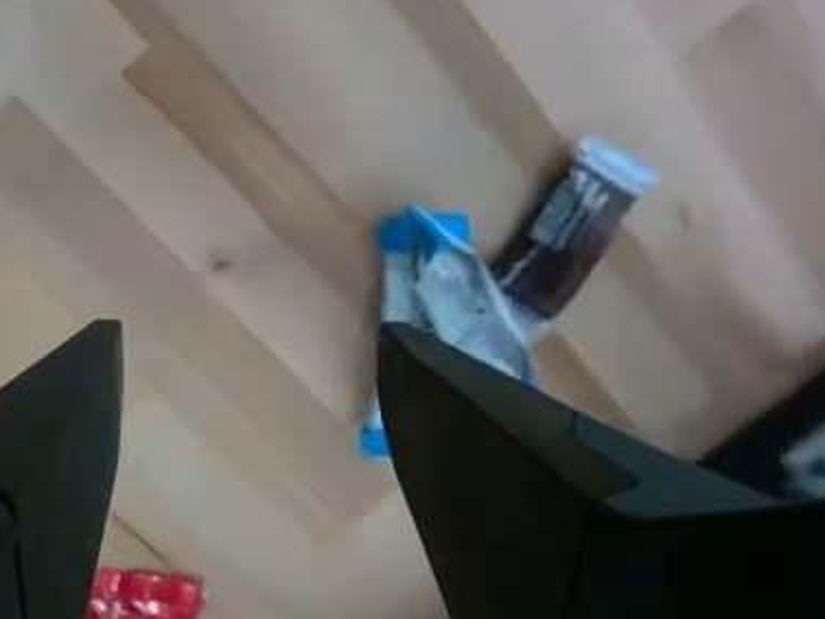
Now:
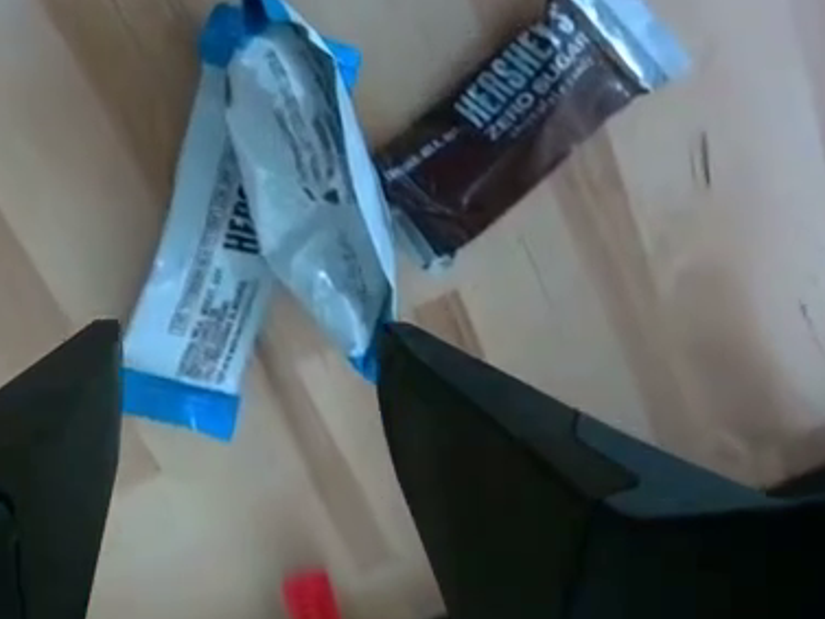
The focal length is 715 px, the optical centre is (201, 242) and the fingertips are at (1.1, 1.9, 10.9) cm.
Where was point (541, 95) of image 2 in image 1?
[581, 219]
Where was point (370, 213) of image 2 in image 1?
[507, 316]
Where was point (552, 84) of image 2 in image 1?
[585, 212]
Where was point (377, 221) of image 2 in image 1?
[511, 318]
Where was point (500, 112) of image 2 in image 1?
[559, 234]
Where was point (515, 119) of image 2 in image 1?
[569, 236]
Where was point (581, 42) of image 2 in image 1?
[595, 185]
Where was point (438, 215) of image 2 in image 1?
[541, 300]
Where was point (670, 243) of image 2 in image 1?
[677, 266]
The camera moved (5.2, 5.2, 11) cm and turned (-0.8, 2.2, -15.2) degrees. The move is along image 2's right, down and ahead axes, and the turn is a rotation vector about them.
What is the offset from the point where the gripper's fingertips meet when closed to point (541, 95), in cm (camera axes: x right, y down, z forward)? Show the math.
Same point in image 1: (581, 219)
Lens distortion: small
Corrected for the turn = (581, 219) rotated by (0.8, -2.2, 15.2) degrees = (541, 305)
Shift in y = 305 - 95 = 210 px
Pixels from centre = 305 - 242 = 63 px
Depth = (focal length × move down - pixels from centre × move ahead) / shift = (715 × 5.2 - 63 × 11) / 210 = (3718 - 693) / 210 = 3025 / 210 = 14.4 cm
Right of the camera = (x - centre x) × depth / focal length = (541 - 201) × 14.4 / 715 = 6.8 cm
Down from the camera = (y - centre y) × depth / focal length = (95 - 242) × 14.4 / 715 = -3.0 cm
Offset = (right, down, depth) - fingertips = (6.8, -3.0, 14.4) - (1.1, 1.9, 10.9) = (5.7, -4.9, 3.5) cm
Between the fingers? no
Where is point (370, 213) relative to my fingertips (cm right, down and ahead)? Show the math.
Same point in image 1: (507, 316)
Lens distortion: small
Corrected for the turn = (507, 316) rotated by (0.8, -2.2, 15.2) degrees = (447, 378)
Shift in y = 378 - 213 = 165 px
Pixels from centre = 378 - 242 = 136 px
Depth = (focal length × move down - pixels from centre × move ahead) / shift = (715 × 5.2 - 136 × 11) / 165 = (3718 - 1496) / 165 = 2222 / 165 = 13.5 cm
Right of the camera = (x - centre x) × depth / focal length = (370 - 201) × 13.5 / 715 = 3.2 cm
Down from the camera = (y - centre y) × depth / focal length = (213 - 242) × 13.5 / 715 = -0.5 cm
Offset = (right, down, depth) - fingertips = (3.2, -0.5, 13.5) - (1.1, 1.9, 10.9) = (2.1, -2.4, 2.6) cm
Between the fingers? no
